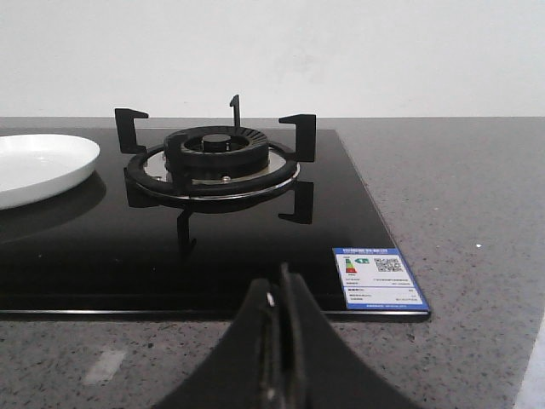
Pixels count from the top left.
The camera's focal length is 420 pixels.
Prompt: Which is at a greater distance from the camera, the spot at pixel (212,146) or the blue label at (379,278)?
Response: the spot at pixel (212,146)

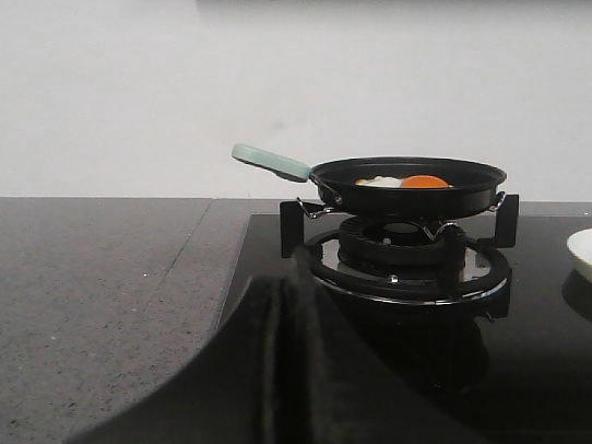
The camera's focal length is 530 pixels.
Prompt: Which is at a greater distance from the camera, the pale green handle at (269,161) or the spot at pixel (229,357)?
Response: the pale green handle at (269,161)

